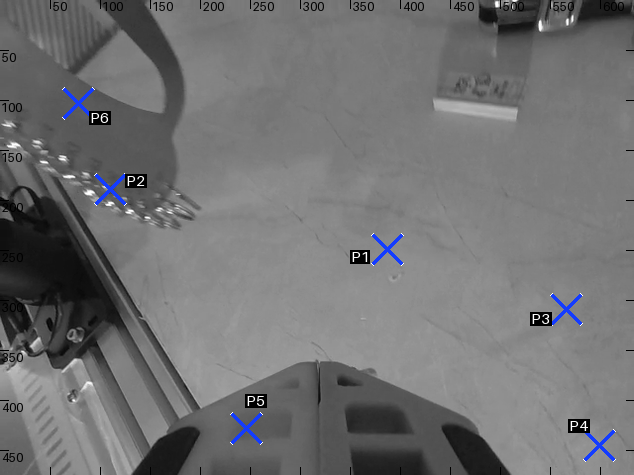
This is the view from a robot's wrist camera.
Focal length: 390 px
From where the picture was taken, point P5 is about 7.2 centimeters away.
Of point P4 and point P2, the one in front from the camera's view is point P2.
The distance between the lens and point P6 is 14.6 centimeters.
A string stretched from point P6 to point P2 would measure 3.4 centimeters.
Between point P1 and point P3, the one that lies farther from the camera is point P1.
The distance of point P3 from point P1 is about 11.2 centimeters.
